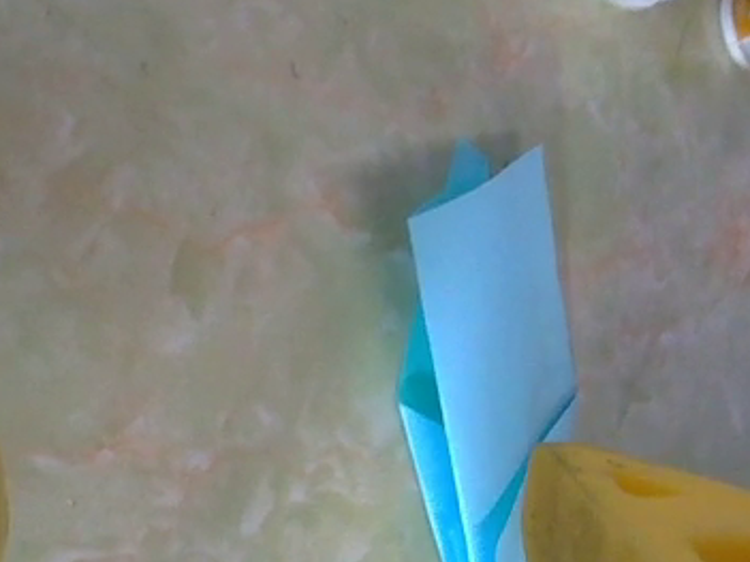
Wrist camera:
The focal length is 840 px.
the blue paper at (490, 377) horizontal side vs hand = right
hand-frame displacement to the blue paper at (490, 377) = 0.073 m to the right; 0.119 m down; 0.136 m forward
